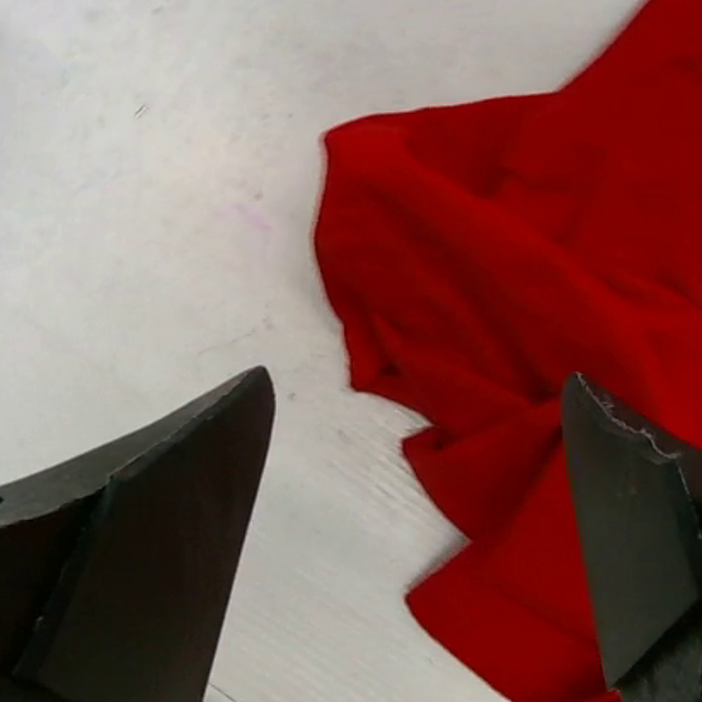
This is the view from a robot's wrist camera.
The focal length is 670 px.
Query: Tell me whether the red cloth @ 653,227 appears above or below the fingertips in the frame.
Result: above
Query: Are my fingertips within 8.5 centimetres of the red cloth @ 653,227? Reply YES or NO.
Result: NO
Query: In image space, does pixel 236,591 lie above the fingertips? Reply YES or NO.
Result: NO
